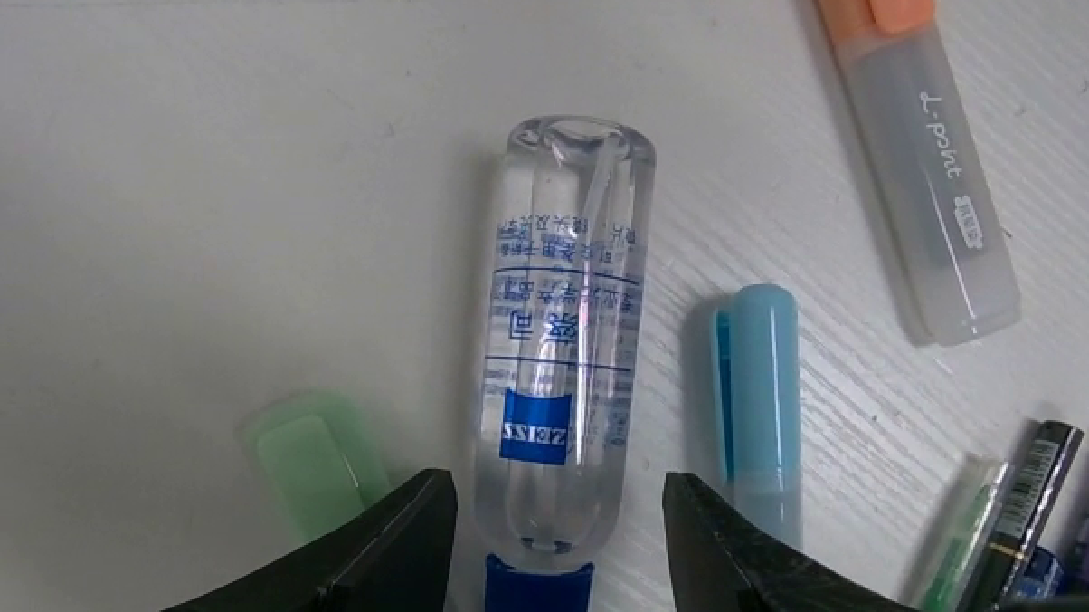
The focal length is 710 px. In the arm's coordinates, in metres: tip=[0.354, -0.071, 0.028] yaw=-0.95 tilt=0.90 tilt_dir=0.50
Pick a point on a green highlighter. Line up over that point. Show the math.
Green highlighter: pixel (312, 444)
Spot straight below the gripper: (556, 487)
Offset right in the picture ≈ -0.050 m
Offset up in the picture ≈ 0.010 m
Picture right, in the arm's axes = (cos(yaw), sin(yaw)) = (cos(-0.95), sin(-0.95)) = (0.582, -0.813)
Picture up, in the arm's axes = (-sin(yaw), cos(yaw)) = (0.813, 0.582)
Move = offset right · picture right + offset up · picture up = -0.050 · (0.582, -0.813) + 0.010 · (0.813, 0.582) = (-0.021, 0.046) m
Goal = tip + move = (0.354, -0.071) + (-0.021, 0.046) = (0.333, -0.025) m
Length of the move = √((-0.021)² + 0.046²) = 0.051 m
Lined up before the move (within 0.02 m)? 0.051 ≥ 0.02, so no
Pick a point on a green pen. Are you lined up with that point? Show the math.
Green pen: pixel (986, 477)
Spot straight below the gripper: (556, 487)
Offset right in the picture ≈ 0.113 m
Offset up in the picture ≈ -0.001 m
Picture right, in the arm's axes = (cos(yaw), sin(yaw)) = (cos(-0.95), sin(-0.95)) = (0.582, -0.813)
Picture up, in the arm's axes = (-sin(yaw), cos(yaw)) = (0.813, 0.582)
Move = offset right · picture right + offset up · picture up = 0.113 · (0.582, -0.813) + (-0.001) · (0.813, 0.582) = (0.065, -0.092) m
Goal = tip + move = (0.354, -0.071) + (0.065, -0.092) = (0.419, -0.163) m
Length of the move = √(0.065² + (-0.092)²) = 0.113 m
Lined up (within 0.02 m)? 0.113 ≥ 0.02, so no
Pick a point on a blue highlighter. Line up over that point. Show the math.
Blue highlighter: pixel (757, 328)
Spot straight below the gripper: (556, 487)
Offset right in the picture ≈ 0.044 m
Offset up in the picture ≈ 0.034 m
Picture right, in the arm's axes = (cos(yaw), sin(yaw)) = (cos(-0.95), sin(-0.95)) = (0.582, -0.813)
Picture up, in the arm's axes = (-sin(yaw), cos(yaw)) = (0.813, 0.582)
Move = offset right · picture right + offset up · picture up = 0.044 · (0.582, -0.813) + 0.034 · (0.813, 0.582) = (0.053, -0.016) m
Goal = tip + move = (0.354, -0.071) + (0.053, -0.016) = (0.407, -0.087) m
Length of the move = √(0.053² + (-0.016)²) = 0.055 m
Lined up before the move (within 0.02 m)? 0.055 ≥ 0.02, so no
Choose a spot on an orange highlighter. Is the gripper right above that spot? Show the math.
Orange highlighter: pixel (878, 9)
Spot straight below the gripper: (556, 487)
Offset right in the picture ≈ 0.073 m
Offset up in the picture ≈ 0.107 m
Picture right, in the arm's axes = (cos(yaw), sin(yaw)) = (cos(-0.95), sin(-0.95)) = (0.582, -0.813)
Picture up, in the arm's axes = (-sin(yaw), cos(yaw)) = (0.813, 0.582)
Move = offset right · picture right + offset up · picture up = 0.073 · (0.582, -0.813) + 0.107 · (0.813, 0.582) = (0.129, 0.003) m
Goal = tip + move = (0.354, -0.071) + (0.129, 0.003) = (0.483, -0.068) m
Length of the move = √(0.129² + 0.003²) = 0.129 m
Lined up (within 0.02 m)? 0.129 ≥ 0.02, so no
